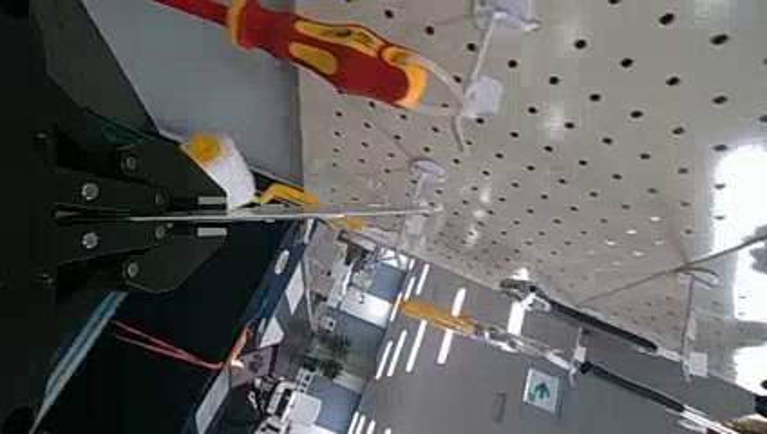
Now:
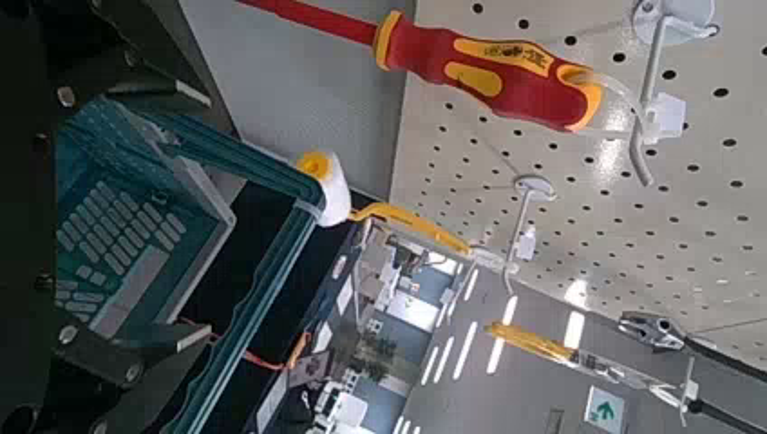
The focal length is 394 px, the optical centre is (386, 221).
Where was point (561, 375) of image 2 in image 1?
[503, 360]
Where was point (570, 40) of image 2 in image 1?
[430, 30]
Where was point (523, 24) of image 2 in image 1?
[389, 14]
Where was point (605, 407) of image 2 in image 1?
[541, 387]
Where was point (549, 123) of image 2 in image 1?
[383, 99]
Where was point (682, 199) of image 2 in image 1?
[547, 178]
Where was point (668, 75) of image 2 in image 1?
[512, 64]
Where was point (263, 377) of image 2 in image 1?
[198, 375]
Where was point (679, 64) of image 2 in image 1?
[517, 54]
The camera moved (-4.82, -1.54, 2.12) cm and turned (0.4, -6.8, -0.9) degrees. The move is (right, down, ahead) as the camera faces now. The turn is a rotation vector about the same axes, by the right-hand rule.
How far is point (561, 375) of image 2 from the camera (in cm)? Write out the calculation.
Same point in image 1: (503, 360)
Lens distortion: small
Without the rotation = (503, 360) rotated by (-0.4, 6.8, 0.9) degrees = (554, 372)
Shift in x = 554 - 561 = -7 px, too small to triangulate
Depth by eye ~ 339.6 cm
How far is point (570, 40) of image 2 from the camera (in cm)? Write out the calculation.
Same point in image 1: (430, 30)
Lens distortion: small
Without the rotation = (430, 30) rotated by (-0.4, 6.8, 0.9) degrees = (481, 31)
Shift in x = 481 - 570 = -89 px
Pixels from centre = 481 - 386 = 95 px
Depth = (focal length * move right - pixels from centre * move ahead) / shift = (394 * (-4.82) - 95 * 2.12) / (-89) = (-1899.08 - 201.4) / (-89) = -2100.48 / (-89) = 23.6 cm
